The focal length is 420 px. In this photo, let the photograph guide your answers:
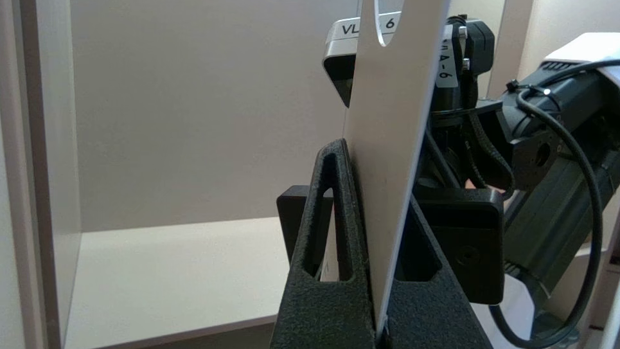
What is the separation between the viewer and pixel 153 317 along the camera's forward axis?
782 mm

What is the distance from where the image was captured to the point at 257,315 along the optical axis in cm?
81.3

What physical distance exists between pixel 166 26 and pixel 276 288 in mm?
623

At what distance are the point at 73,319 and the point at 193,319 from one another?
20.8 centimetres

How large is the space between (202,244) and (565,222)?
0.846m

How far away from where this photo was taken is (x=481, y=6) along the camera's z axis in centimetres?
118.7

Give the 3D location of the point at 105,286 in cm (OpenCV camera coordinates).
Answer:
(-41.1, 22.5, 84.5)

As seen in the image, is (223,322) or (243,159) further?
(243,159)

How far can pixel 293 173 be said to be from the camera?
1.183 m

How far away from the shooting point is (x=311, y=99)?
3.724 ft

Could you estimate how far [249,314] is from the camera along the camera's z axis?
81.8 cm

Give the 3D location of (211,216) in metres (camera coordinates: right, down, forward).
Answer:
(-0.265, 0.111, 1.128)

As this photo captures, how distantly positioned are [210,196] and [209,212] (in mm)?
46

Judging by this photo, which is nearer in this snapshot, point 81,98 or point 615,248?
point 81,98

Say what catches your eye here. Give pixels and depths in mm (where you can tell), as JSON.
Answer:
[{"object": "sign", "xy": [398, 128]}, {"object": "shelf", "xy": [174, 275], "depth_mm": 908}]

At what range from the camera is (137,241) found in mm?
1012

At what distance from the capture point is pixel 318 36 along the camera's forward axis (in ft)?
3.538
